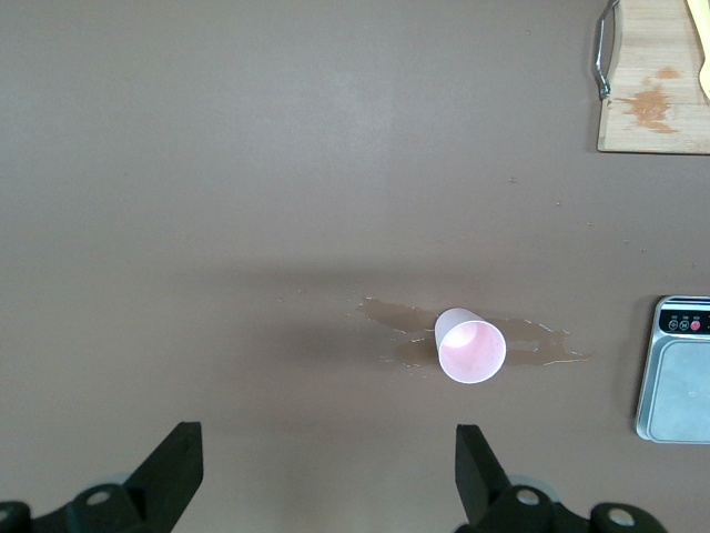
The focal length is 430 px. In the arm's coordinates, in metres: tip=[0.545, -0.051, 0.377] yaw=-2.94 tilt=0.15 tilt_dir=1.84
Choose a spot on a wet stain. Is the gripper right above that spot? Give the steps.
Wet stain: at (399, 322)
Going straight down, the gripper lands at: (346, 249)
Offset right in the image ≈ 0.066 m
Offset up in the image ≈ -0.097 m
Image right, in the arm's axes = (cos(yaw), sin(yaw)) = (cos(-2.94), sin(-2.94)) = (-0.980, -0.200)
Image up, in the arm's axes = (-sin(yaw), cos(yaw)) = (0.200, -0.980)
Move = offset right × image right + offset up × image up = 0.066 × (-0.980, -0.200) + (-0.097) × (0.200, -0.980) = (-0.084, 0.082) m
Target = tip + move = (0.545, -0.051) + (-0.084, 0.082) = (0.461, 0.031) m
Distance to move = √((-0.084)² + 0.082²) = 0.117 m
Lined up (within 0.02 m)? 0.117 ≥ 0.02, so no
